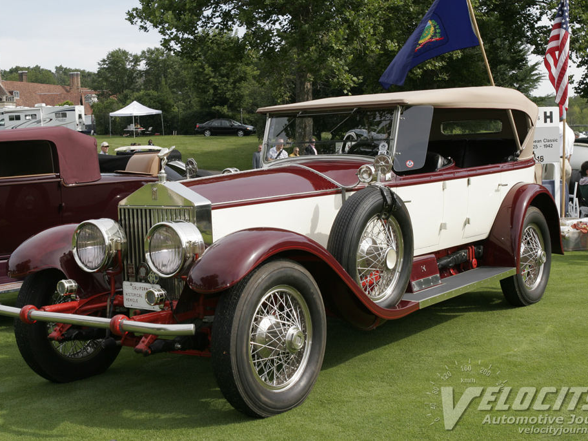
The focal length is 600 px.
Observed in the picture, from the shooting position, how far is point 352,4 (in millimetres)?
16342

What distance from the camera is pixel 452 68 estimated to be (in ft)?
82.2

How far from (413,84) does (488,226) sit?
817 inches

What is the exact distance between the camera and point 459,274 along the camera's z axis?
5.51m

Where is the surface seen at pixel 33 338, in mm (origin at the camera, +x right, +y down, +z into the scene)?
(-1758, 798, 4059)

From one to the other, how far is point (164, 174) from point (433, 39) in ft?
17.3

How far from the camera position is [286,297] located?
3.69 metres

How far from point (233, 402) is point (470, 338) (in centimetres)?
244

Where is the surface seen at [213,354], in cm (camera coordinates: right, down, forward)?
(-44, 73, 328)

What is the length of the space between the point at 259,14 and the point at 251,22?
17.5 inches

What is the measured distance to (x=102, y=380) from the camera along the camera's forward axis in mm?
4364

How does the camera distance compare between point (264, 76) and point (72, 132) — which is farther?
point (264, 76)

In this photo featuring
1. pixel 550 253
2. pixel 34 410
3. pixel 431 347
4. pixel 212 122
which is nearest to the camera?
pixel 34 410

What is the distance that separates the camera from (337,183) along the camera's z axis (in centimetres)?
460

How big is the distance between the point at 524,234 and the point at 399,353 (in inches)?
88.3

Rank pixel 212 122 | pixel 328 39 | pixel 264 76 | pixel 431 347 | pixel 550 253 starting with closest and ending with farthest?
pixel 431 347 → pixel 550 253 → pixel 328 39 → pixel 264 76 → pixel 212 122

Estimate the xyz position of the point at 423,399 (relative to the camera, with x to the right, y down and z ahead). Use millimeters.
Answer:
(797, 1102, 3663)

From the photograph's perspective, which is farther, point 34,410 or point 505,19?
point 505,19

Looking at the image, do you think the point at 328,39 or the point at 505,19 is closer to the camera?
the point at 328,39

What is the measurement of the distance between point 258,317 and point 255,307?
0.16m

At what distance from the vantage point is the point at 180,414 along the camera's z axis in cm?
361

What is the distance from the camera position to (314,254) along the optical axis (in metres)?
3.68

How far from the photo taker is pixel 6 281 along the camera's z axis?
6147 millimetres
